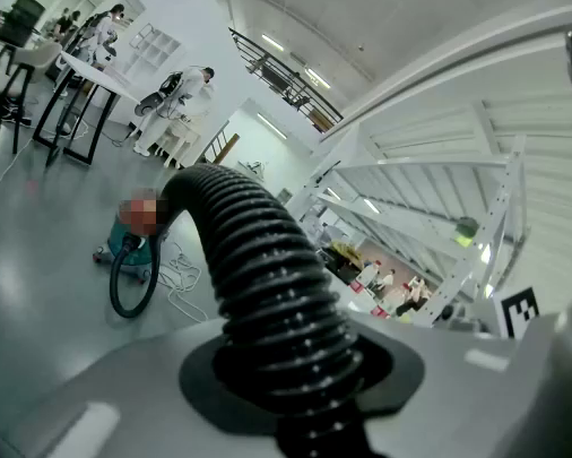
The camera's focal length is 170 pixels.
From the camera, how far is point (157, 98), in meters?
1.731
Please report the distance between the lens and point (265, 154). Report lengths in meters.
5.446
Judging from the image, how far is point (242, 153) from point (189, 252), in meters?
4.781
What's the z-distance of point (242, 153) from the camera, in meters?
5.287
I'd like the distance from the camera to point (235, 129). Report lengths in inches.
196.7
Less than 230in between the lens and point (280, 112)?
yes
